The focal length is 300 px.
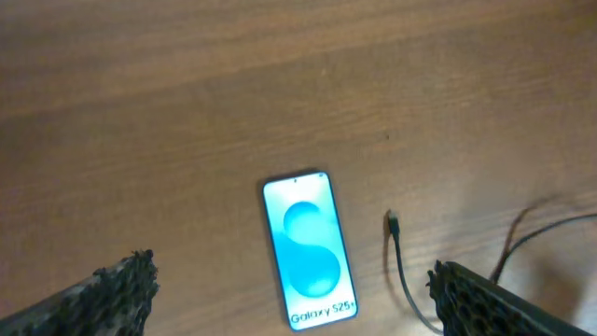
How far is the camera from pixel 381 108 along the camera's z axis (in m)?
0.363

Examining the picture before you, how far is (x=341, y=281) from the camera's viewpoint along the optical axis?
322mm

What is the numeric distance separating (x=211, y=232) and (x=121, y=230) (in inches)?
3.64

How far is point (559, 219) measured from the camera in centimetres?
36.6

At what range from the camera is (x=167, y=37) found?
1.143 feet

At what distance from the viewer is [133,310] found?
0.298 feet

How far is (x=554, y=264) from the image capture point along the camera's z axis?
0.358 m

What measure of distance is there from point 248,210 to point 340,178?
10.8cm

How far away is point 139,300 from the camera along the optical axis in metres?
0.094

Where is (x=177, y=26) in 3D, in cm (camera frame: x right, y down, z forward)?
(-14.2, -16.5, 35.1)

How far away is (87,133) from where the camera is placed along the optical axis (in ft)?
1.065

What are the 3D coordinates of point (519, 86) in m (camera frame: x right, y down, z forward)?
(0.284, -0.106, 0.387)

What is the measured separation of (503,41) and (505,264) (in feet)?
0.931

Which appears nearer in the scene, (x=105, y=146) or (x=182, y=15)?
(x=105, y=146)

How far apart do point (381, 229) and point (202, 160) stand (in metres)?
0.215

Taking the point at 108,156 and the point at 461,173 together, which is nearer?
the point at 108,156

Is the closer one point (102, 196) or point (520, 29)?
point (102, 196)

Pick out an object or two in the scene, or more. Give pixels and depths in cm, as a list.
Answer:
- phone [311, 250]: 32.2 cm
